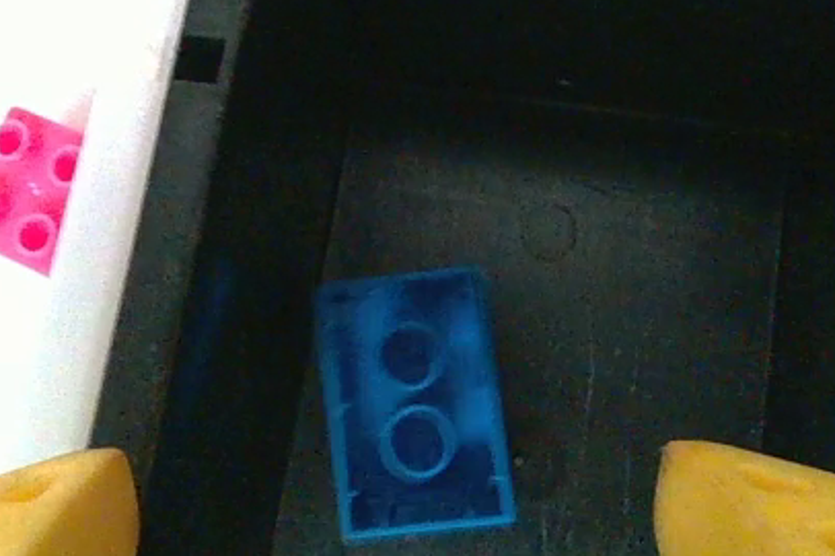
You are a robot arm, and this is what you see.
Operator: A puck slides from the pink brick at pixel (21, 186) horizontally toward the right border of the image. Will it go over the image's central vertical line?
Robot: yes
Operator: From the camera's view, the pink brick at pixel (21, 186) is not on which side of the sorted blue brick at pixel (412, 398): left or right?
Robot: right
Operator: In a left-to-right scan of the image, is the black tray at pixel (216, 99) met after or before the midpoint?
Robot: before
